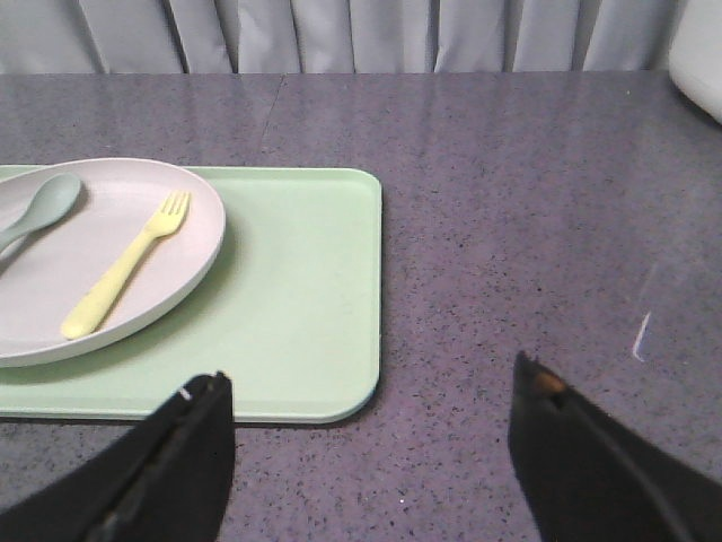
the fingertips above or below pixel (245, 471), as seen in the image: above
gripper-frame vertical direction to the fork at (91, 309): down
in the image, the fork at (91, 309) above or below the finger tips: above
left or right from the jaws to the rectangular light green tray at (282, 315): left
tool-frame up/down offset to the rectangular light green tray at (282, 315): down 3.8 inches
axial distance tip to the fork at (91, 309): 9.4 inches
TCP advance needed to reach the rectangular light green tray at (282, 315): 9.5 inches
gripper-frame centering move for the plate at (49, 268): left 9.2 inches; down 3.2 inches
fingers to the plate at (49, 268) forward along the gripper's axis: 11.3 inches
